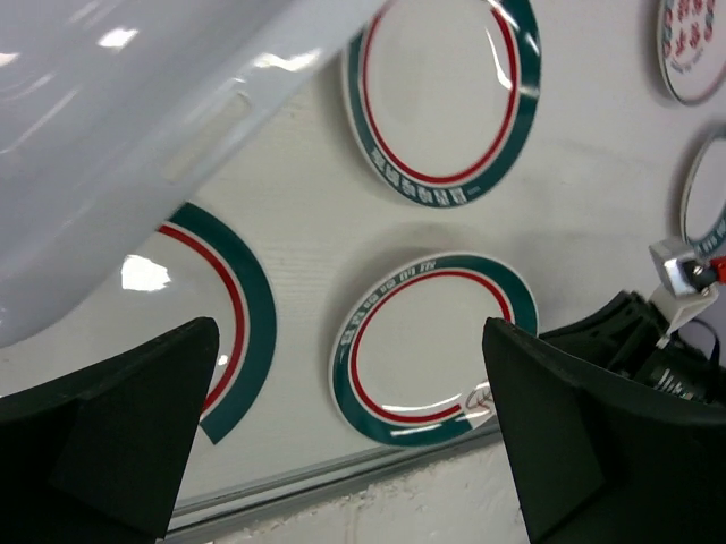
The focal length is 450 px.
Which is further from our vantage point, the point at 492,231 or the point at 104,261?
the point at 492,231

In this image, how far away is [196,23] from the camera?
253mm

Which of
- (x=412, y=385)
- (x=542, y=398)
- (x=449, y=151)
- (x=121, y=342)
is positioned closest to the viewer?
(x=542, y=398)

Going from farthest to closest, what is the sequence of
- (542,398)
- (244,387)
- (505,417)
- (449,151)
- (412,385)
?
(412,385) → (449,151) → (244,387) → (505,417) → (542,398)

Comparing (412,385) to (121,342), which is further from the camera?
(412,385)

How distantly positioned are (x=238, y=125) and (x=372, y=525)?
424mm

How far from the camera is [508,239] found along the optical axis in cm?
44.6

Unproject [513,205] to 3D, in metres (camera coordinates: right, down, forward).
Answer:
(0.145, -0.072, 0.437)

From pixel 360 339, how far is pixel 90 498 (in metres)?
0.299

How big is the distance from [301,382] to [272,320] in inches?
2.69

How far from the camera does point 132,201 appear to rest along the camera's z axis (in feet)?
0.435

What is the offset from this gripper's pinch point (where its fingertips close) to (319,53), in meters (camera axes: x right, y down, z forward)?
(-0.010, -0.093, 0.002)

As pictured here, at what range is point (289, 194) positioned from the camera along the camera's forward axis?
31.2 centimetres

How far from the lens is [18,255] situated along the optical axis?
0.123 m

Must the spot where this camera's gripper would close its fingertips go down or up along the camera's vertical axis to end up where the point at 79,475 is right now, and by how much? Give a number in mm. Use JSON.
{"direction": "down", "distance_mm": 19}

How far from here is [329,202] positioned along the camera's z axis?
1.081ft

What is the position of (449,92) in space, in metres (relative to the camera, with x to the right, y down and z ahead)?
(0.068, -0.151, 0.358)

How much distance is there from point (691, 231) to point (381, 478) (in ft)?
1.911

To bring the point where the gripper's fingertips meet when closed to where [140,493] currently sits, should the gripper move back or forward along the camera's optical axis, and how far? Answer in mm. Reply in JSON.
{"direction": "back", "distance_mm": 49}

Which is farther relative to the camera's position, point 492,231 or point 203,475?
point 492,231

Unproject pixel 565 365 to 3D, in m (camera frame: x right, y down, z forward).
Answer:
(0.045, 0.020, 0.099)

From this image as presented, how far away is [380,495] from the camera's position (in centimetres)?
43.6

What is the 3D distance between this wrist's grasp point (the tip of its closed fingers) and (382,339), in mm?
247

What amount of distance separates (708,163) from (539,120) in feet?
1.244

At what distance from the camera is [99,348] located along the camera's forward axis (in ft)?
0.891

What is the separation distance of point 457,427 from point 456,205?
0.804 feet

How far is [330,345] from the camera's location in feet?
1.198
